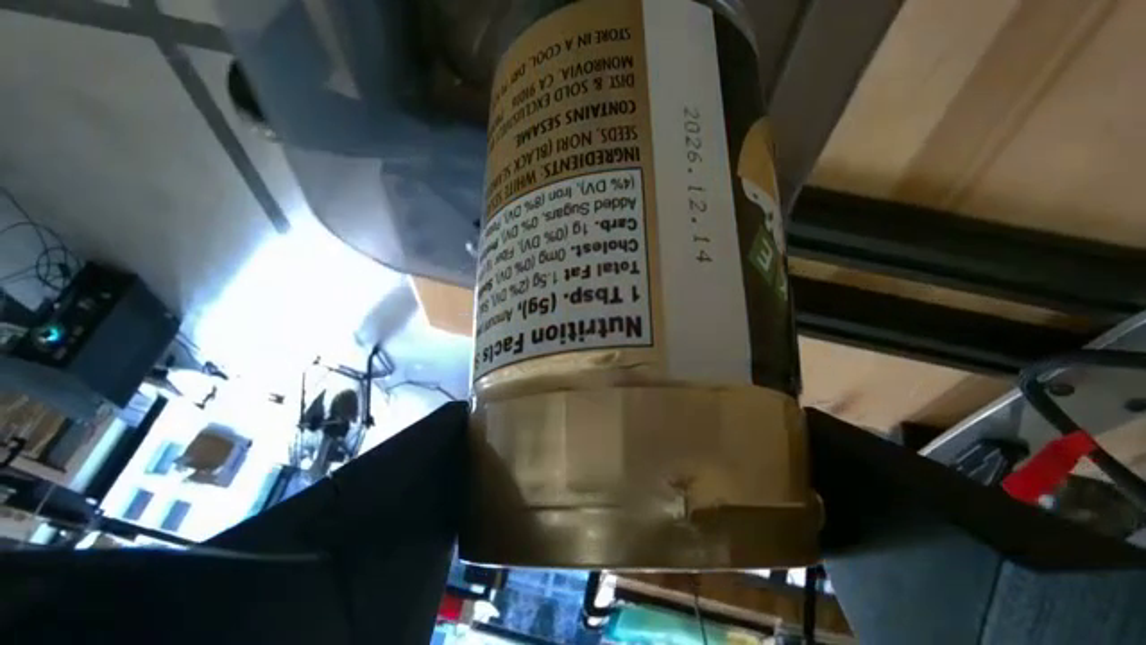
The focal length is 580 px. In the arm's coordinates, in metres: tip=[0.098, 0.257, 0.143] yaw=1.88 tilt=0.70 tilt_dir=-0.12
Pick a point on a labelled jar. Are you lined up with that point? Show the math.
Labelled jar: pixel (625, 233)
Spot straight below the gripper: (756, 35)
Error right in the picture ≈ -0.007 m
Error up in the picture ≈ 0.036 m, ignoring height (the point only appears below the landing spot because of the viewpoint)
Picture right, in the arm's axes = (cos(yaw), sin(yaw)) = (cos(1.88), sin(1.88)) = (-0.304, 0.953)
Picture up, in the arm's axes = (-sin(yaw), cos(yaw)) = (-0.953, -0.304)
Move = error right × picture right + error up × picture up = -0.007 × (-0.304, 0.953) + 0.036 × (-0.953, -0.304) = (-0.032, -0.018) m
New position = tip + move = (0.098, 0.257) + (-0.032, -0.018) = (0.066, 0.239) m
Length of the move = √((-0.032)² + (-0.018)²) = 0.037 m
Lined up (within 0.02 m)? 0.037 ≥ 0.02, so no
